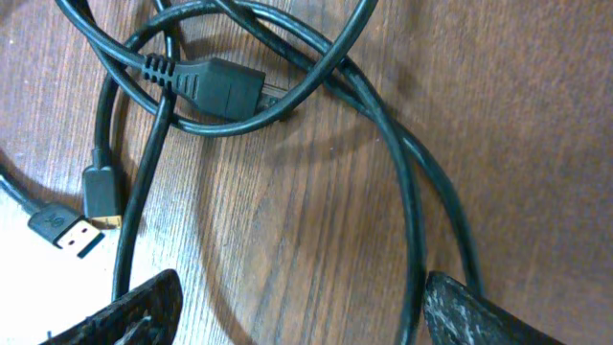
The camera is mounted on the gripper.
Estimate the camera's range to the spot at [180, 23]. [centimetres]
13.2
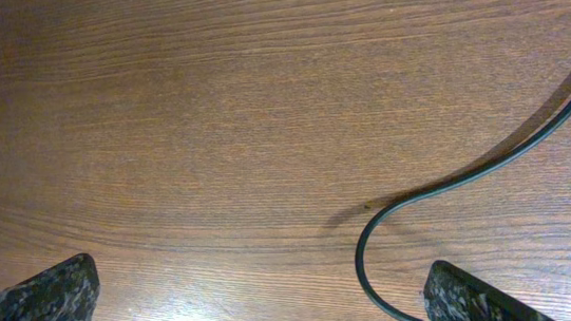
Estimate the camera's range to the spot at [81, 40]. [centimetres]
32.9
